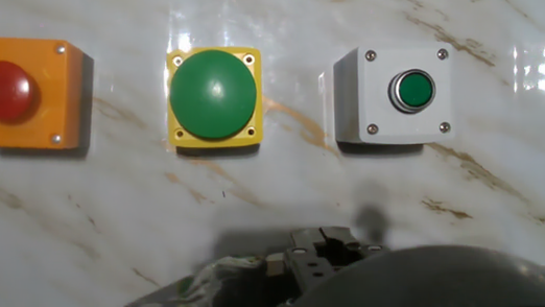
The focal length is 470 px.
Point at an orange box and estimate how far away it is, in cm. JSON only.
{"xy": [49, 58], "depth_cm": 34.3}
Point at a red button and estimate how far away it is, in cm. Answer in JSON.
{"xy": [3, 90], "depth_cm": 32.1}
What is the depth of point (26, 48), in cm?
34.3
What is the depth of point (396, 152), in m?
0.42
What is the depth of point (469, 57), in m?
0.42
